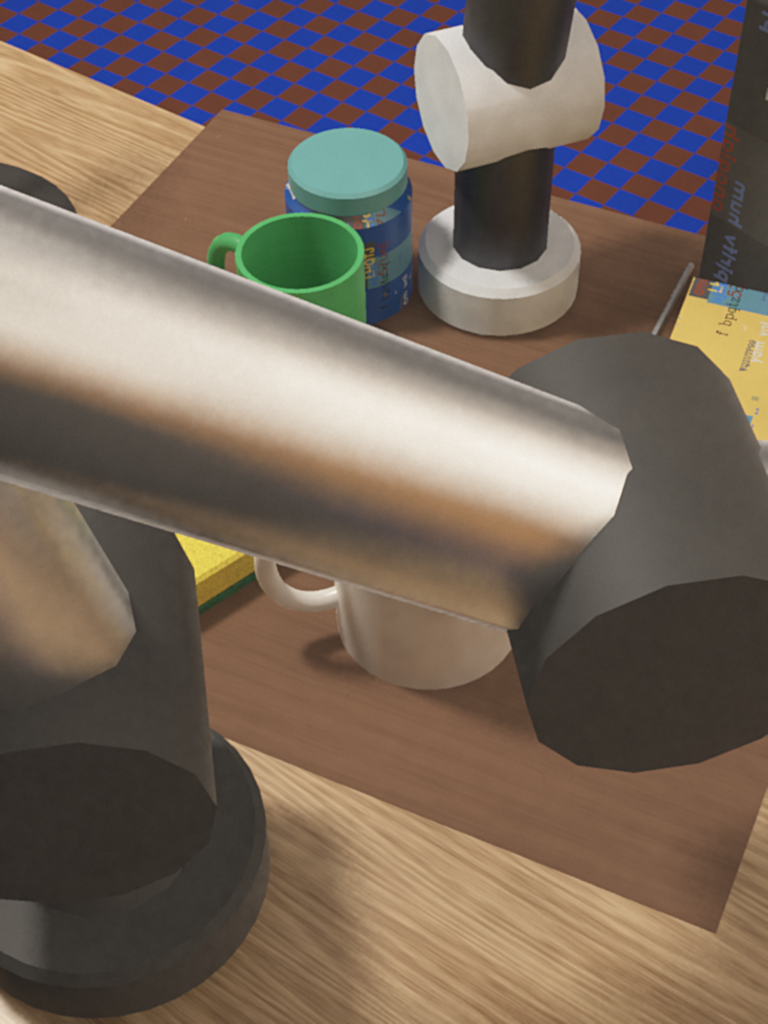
closer to viewer pixel <88, 733> vs the jar seen at <363, 201> - pixel <88, 733>
sensor-to-pixel <513, 126> distance - 79 cm
pixel <730, 162> vs pixel <103, 268> closest - pixel <103, 268>
